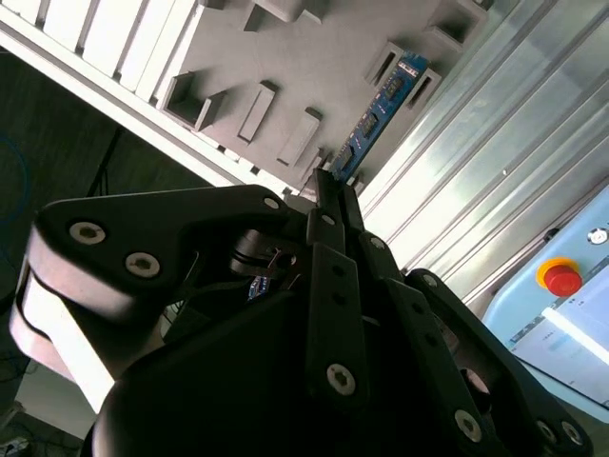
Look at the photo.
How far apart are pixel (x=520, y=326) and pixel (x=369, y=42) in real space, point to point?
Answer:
approximately 32.4cm
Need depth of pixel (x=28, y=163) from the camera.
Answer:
approximately 137.2cm
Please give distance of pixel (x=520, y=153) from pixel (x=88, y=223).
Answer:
approximately 37.4cm
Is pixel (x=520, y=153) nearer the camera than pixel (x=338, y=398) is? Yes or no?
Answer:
no
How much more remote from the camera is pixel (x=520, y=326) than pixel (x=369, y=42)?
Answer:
approximately 8.1cm
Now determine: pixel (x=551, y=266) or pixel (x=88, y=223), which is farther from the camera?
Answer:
pixel (x=551, y=266)
